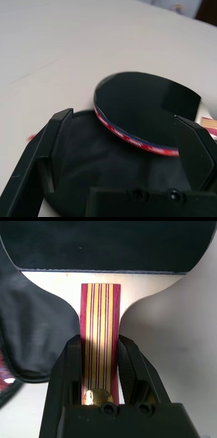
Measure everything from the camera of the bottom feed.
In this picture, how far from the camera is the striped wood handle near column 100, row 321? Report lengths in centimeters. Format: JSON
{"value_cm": 12.5}

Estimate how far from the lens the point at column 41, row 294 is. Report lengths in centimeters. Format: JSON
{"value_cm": 18.2}

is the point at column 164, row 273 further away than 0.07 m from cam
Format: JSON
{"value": true}

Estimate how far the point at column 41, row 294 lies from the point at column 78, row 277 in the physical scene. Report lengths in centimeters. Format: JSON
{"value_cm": 7.7}

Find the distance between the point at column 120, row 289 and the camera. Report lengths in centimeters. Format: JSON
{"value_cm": 12.7}

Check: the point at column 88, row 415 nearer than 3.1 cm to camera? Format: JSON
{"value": false}

